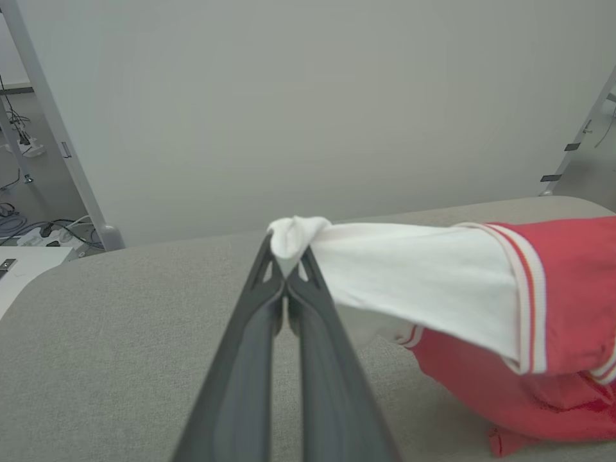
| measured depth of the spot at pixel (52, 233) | 95.4 cm. |
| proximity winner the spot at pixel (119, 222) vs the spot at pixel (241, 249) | The spot at pixel (241, 249). |
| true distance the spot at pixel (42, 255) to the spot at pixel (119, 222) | 24.3 cm. |
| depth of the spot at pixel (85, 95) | 50.5 cm. |
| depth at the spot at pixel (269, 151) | 65.9 cm. |
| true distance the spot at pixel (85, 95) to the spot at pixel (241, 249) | 40.0 cm. |
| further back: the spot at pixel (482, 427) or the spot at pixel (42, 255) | The spot at pixel (42, 255). |
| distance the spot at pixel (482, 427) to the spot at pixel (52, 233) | 122.2 cm. |
